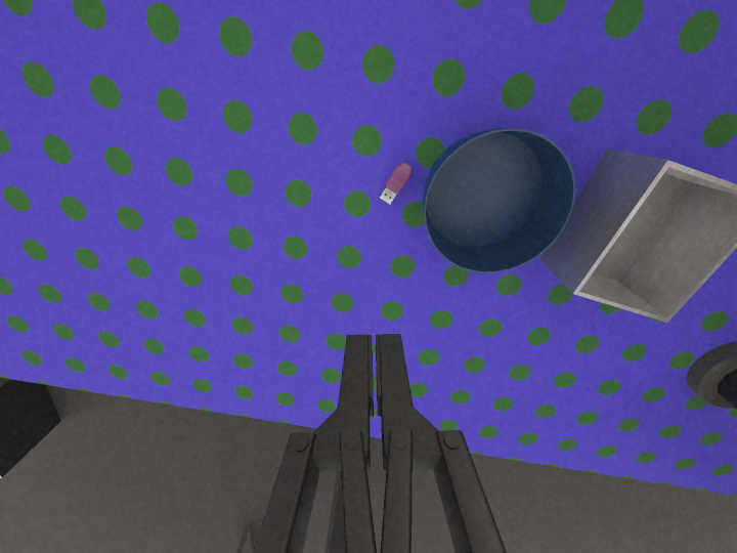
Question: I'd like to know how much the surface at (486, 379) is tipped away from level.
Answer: ~0 deg

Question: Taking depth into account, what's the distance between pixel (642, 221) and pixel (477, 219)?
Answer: ~0.155 meters

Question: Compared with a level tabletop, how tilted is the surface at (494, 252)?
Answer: ~84 deg

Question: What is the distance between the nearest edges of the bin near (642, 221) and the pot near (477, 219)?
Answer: ~0.027 meters

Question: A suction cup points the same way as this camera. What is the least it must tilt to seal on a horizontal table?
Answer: ~28 deg

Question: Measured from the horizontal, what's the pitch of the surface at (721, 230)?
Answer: ~90 deg

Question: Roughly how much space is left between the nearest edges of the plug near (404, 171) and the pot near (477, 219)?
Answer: ~0.014 meters

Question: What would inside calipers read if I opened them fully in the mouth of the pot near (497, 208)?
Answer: ~0.115 meters

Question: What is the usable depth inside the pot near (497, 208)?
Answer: ~0.049 meters

